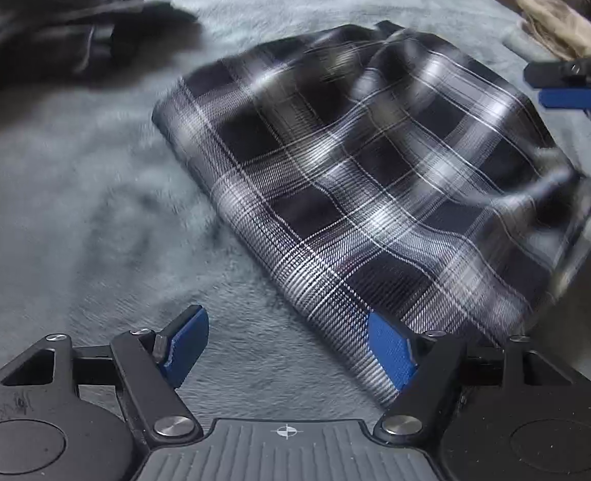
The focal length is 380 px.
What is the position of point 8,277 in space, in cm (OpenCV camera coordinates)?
(-15.2, 2.2, 16.1)

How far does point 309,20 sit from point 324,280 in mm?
317

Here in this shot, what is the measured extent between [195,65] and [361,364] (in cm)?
26.3

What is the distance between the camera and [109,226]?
0.19 m

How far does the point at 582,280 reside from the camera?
0.22 metres

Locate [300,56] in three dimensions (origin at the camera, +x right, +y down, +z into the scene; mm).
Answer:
(4, -130, 249)

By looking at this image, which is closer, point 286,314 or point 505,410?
point 505,410

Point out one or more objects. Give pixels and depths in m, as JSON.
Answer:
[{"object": "plaid garment", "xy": [363, 164], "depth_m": 0.225}, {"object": "grey bedspread", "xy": [30, 205], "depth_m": 0.190}]

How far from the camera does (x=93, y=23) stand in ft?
0.86

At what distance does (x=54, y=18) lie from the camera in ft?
0.82

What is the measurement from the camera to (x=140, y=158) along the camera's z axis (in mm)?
222

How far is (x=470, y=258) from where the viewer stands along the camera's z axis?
0.581ft

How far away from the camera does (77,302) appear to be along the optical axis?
162 mm

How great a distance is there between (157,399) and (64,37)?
32.3cm

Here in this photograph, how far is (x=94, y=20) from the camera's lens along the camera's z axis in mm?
266

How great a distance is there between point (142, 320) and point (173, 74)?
0.683 ft

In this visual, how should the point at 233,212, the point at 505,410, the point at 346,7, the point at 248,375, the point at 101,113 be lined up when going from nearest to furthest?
1. the point at 505,410
2. the point at 248,375
3. the point at 233,212
4. the point at 101,113
5. the point at 346,7

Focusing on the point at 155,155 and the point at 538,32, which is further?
the point at 538,32
